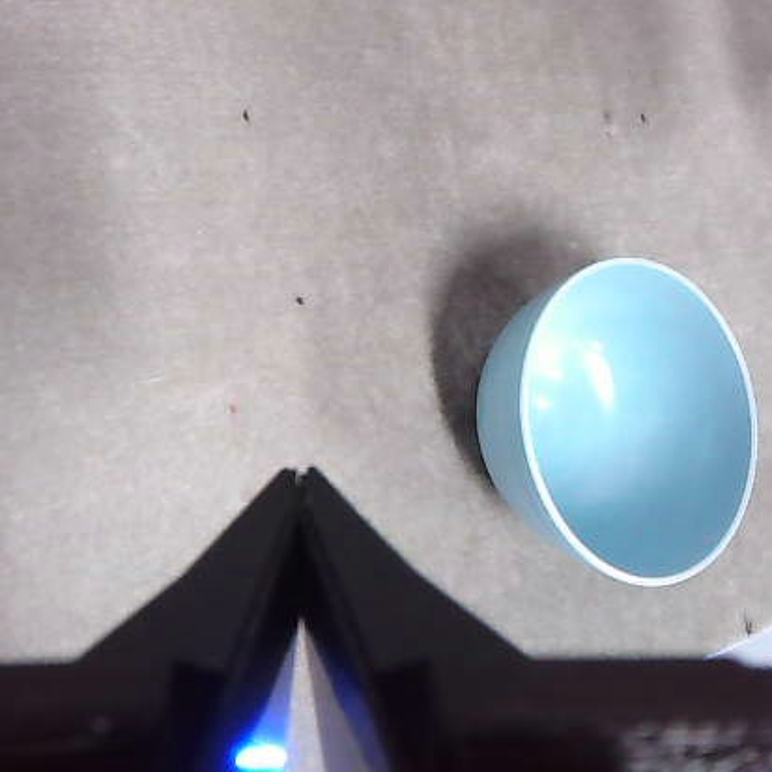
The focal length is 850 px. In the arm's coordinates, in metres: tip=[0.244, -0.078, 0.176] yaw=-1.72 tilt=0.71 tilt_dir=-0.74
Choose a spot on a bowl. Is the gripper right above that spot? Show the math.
Bowl: at (614, 412)
Where the gripper would land: (75, 521)
Offset right in the image ≈ 0.233 m
Offset up in the image ≈ 0.044 m
Image right, in the arm's axes = (cos(yaw), sin(yaw)) = (cos(-1.72), sin(-1.72)) = (-0.149, -0.989)
Image up, in the arm's axes = (-sin(yaw), cos(yaw)) = (0.989, -0.149)
Move = offset right × image right + offset up × image up = 0.233 × (-0.149, -0.989) + 0.044 × (0.989, -0.149) = (0.009, -0.237) m
Target = tip + move = (0.244, -0.078) + (0.009, -0.237) = (0.253, -0.315) m
Distance to move = √(0.009² + (-0.237)²) = 0.237 m
Lined up (within 0.02 m)? 0.237 ≥ 0.02, so no
